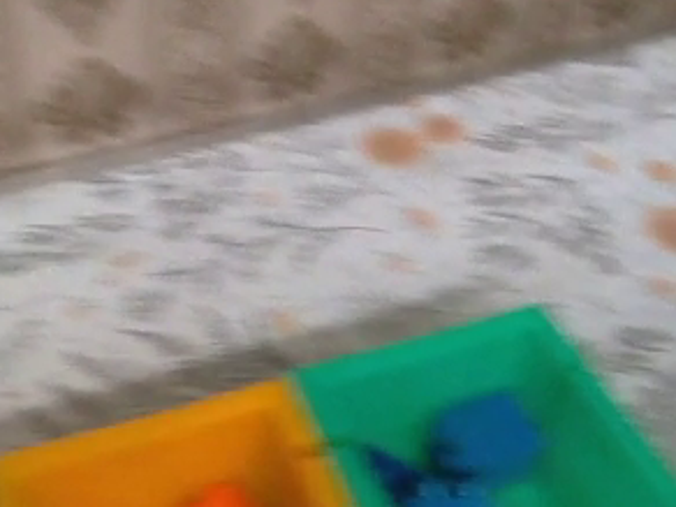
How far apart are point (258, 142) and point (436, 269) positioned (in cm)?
14.8

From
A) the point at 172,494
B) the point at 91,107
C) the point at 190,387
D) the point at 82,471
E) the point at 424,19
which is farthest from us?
the point at 424,19

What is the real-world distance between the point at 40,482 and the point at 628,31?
0.610 meters

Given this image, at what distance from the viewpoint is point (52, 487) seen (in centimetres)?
33.1

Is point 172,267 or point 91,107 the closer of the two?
point 172,267

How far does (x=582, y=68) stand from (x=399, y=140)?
173 millimetres

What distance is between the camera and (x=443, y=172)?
0.579 m

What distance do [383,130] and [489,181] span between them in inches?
3.10

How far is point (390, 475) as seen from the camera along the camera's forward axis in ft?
1.299

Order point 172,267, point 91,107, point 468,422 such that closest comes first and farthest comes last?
point 468,422, point 172,267, point 91,107

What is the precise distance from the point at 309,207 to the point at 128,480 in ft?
0.778

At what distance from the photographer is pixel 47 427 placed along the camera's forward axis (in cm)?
42.1

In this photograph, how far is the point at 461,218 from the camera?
0.552 meters

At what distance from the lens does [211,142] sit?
1.914ft

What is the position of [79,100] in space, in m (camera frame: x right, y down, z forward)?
(-0.162, -0.096, 0.549)

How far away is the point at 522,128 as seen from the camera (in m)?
0.621

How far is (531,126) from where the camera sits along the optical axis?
0.624 meters

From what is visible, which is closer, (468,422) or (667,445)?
(468,422)

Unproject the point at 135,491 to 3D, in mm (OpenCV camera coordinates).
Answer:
(-81, 94, 356)

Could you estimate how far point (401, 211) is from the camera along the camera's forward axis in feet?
1.807

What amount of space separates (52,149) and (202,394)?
217mm

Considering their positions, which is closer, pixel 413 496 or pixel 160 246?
pixel 413 496

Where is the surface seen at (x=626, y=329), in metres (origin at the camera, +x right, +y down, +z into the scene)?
(0.154, 0.041, 0.505)
